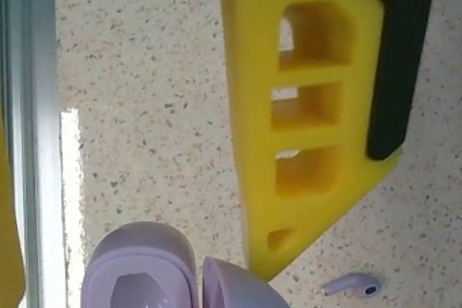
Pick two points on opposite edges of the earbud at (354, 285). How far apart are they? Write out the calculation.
Real size ≈ 3.3 cm
Edges: (324, 285), (381, 285)
Size in the image = 381 - 324 = 57 px
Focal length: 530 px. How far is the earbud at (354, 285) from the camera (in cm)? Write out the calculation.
Distance = focal length × real size / size in the image = 530 × 3.3 / 57 = 30.7 cm
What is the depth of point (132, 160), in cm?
32.1
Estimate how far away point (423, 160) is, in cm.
31.8
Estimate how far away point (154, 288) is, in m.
0.095
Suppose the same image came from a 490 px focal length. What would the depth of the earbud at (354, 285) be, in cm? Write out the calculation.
Distance = focal length × real size / size in the image = 490 × 3.3 / 57 = 28.4 cm
